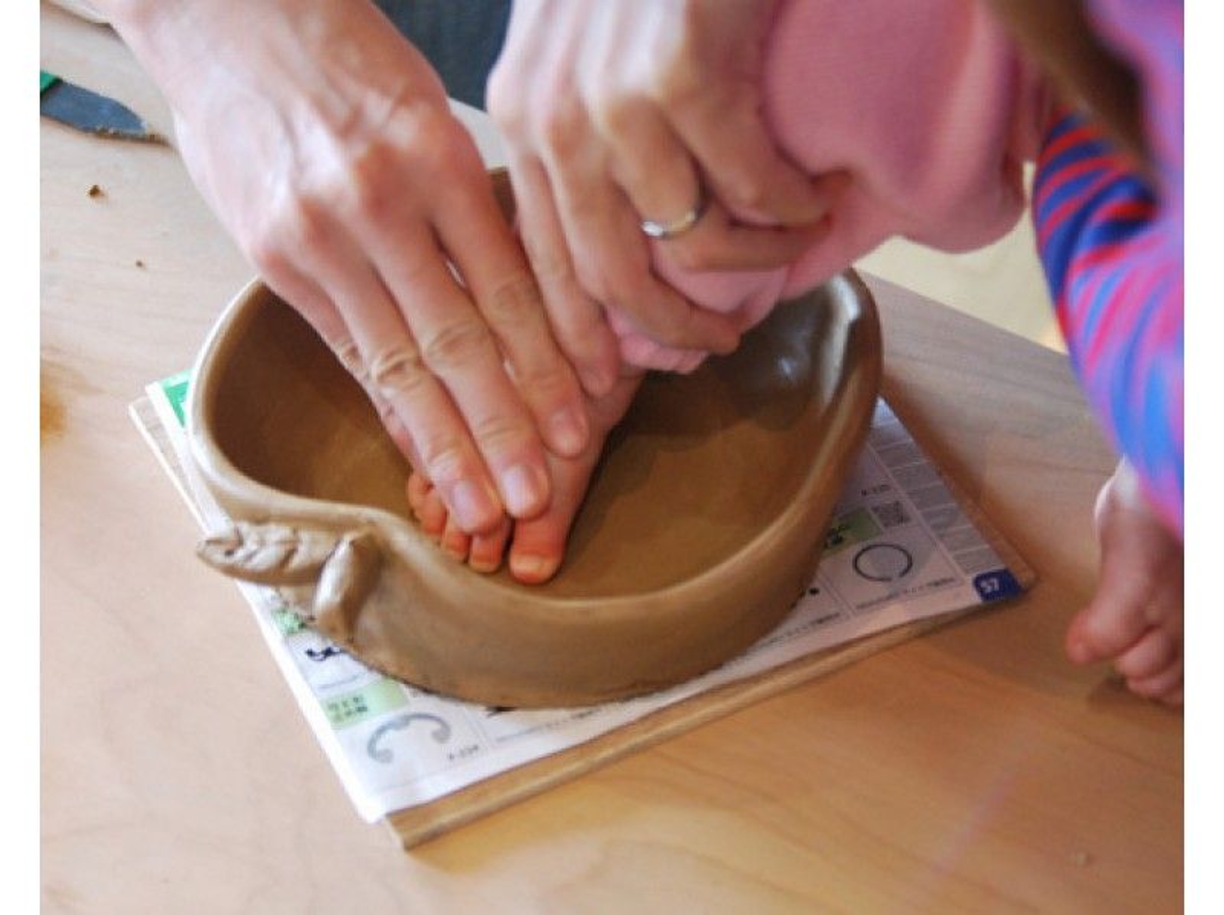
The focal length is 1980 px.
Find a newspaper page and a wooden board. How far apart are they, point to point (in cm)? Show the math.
Newspaper page: pixel (470, 741), depth ≈ 60.6 cm
Wooden board: pixel (644, 727), depth ≈ 61.1 cm
Offset in the image plane ≈ 5.3 cm
Depth offset = 61.1 - 60.6 = 0.5 cm
Distance = √(offset in the image plane² + depth offset²) = √(5.3² + 0.5²) = 5.3 cm
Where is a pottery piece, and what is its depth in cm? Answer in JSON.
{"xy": [635, 530], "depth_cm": 66.7}
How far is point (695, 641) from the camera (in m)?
0.599
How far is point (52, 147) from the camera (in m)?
0.786
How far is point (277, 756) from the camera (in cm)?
60.5
